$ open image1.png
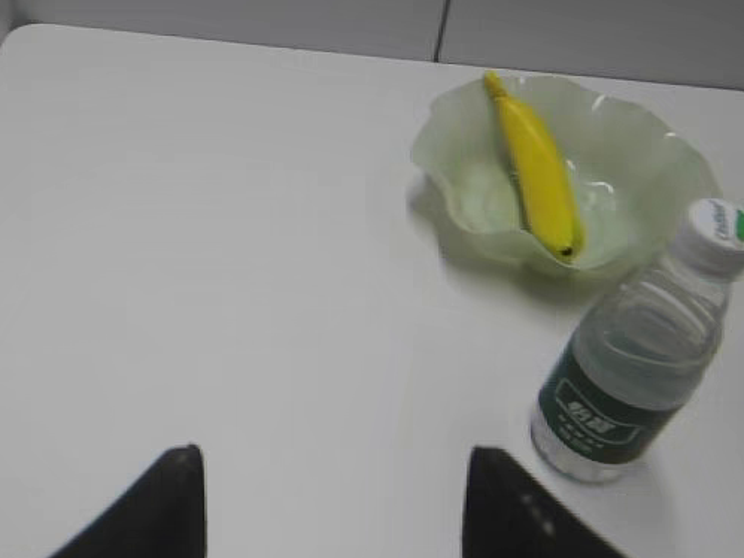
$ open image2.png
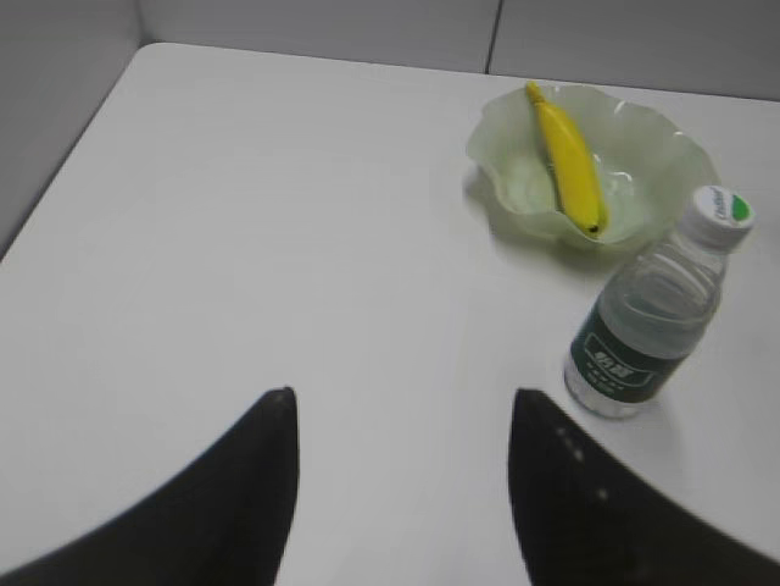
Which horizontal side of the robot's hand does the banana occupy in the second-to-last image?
right
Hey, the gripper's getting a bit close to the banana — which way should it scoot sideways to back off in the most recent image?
left
